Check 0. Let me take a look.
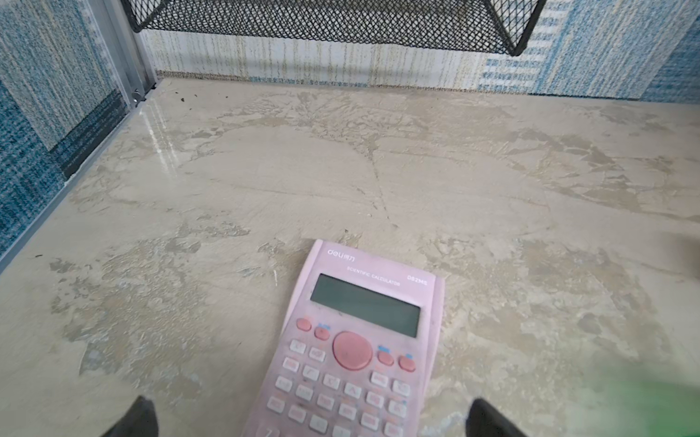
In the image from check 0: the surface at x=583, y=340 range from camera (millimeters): 200
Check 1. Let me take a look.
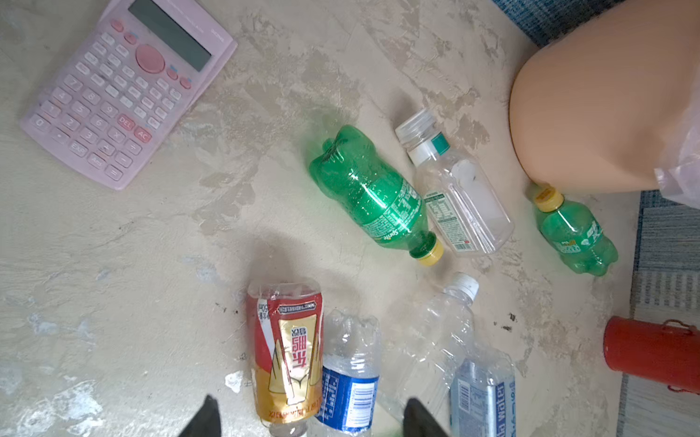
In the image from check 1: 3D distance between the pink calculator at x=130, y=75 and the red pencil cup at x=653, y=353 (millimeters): 788
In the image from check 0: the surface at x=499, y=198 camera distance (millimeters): 278
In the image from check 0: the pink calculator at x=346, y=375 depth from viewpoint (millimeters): 154
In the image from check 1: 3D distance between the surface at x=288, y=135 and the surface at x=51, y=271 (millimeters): 213
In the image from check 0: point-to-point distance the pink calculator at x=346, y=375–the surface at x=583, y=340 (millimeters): 145
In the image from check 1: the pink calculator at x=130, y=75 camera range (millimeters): 218
